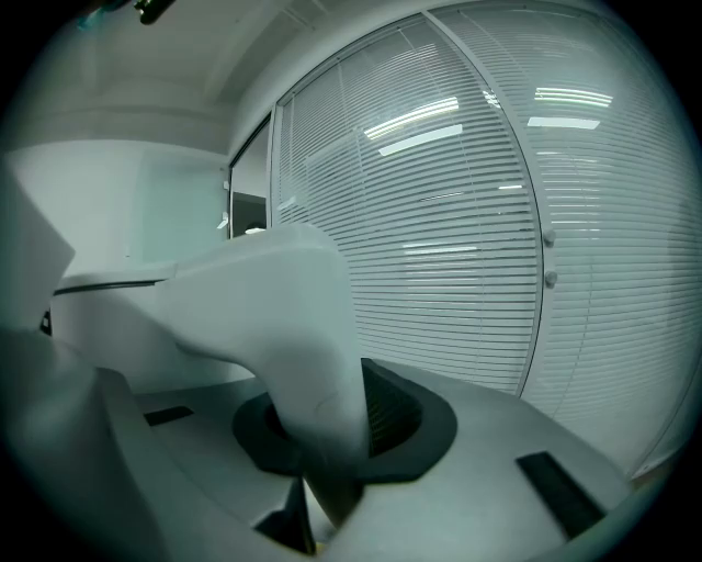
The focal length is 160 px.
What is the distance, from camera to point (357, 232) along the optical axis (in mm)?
626

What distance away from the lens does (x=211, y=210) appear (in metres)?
1.315

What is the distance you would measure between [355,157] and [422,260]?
1.616 ft

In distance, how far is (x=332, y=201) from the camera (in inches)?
26.58

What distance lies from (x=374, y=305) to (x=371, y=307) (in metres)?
0.017

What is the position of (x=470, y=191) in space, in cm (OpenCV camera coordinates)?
(35.1, -25.6, 39.5)

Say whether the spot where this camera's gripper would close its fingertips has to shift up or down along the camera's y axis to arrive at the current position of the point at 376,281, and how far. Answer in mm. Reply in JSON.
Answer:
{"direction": "up", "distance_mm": 41}

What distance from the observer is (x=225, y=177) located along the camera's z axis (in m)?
1.394

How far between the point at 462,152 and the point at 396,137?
24.2 centimetres

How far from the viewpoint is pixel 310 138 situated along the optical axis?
27.97 inches

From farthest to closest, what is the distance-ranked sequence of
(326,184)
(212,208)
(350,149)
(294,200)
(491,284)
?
(212,208), (294,200), (326,184), (350,149), (491,284)

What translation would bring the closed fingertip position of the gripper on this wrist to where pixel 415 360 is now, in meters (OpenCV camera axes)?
(0.237, 0.243, 0.432)

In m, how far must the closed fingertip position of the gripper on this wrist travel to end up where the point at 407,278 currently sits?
0.475

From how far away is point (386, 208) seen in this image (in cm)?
55.0

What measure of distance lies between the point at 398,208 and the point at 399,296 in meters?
0.304

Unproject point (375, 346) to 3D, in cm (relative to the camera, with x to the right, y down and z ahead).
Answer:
(9.7, 27.1, 62.7)

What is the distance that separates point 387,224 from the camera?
55.5 cm

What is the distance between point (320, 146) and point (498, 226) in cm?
81.8

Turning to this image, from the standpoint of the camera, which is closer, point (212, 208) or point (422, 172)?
point (422, 172)

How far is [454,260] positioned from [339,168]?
586 mm

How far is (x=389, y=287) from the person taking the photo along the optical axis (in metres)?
0.576

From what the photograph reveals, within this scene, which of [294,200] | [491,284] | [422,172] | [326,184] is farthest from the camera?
[294,200]

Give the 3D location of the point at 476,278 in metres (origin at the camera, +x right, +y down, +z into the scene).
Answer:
(0.365, 0.000, 0.416)

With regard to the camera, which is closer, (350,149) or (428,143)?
(428,143)

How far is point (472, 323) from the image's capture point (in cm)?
43.0

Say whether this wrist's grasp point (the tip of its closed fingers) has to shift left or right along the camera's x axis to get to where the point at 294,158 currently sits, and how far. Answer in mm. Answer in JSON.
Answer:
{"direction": "left", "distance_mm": 313}

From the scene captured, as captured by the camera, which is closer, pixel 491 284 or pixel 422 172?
pixel 491 284
